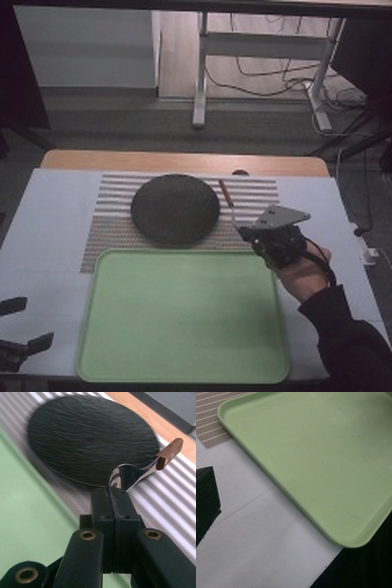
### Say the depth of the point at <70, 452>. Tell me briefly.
Looks like 11.0 inches.

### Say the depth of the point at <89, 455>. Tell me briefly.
Looks like 11.3 inches.

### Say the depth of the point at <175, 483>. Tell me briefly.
Looks like 11.9 inches.

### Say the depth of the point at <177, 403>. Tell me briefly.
Looks like 59.2 inches.

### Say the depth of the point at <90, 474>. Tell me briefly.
Looks like 10.2 inches.

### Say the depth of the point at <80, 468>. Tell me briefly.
Looks like 10.4 inches.

